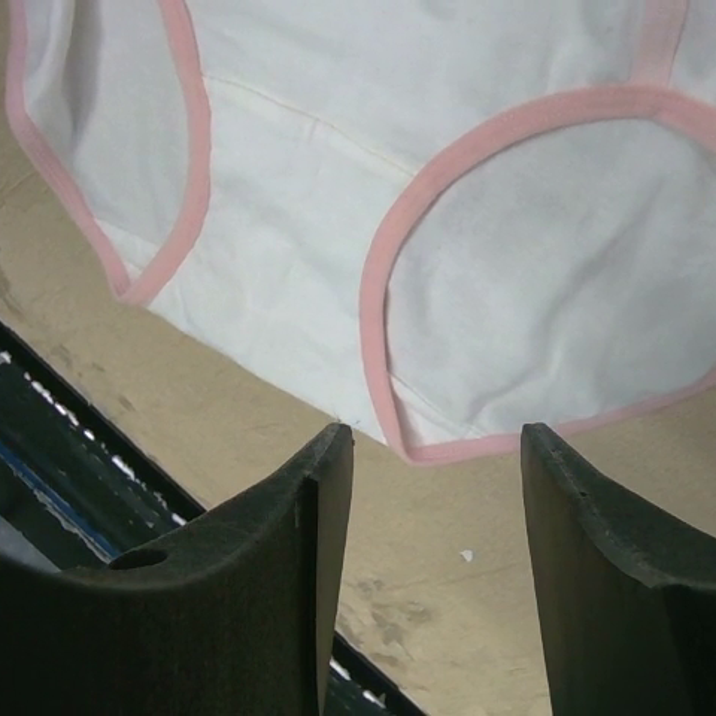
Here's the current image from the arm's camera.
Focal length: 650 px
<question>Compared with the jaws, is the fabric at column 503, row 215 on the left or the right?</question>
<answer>right</answer>
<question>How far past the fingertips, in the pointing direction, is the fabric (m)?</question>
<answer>0.068 m</answer>
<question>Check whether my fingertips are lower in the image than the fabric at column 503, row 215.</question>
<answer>yes</answer>
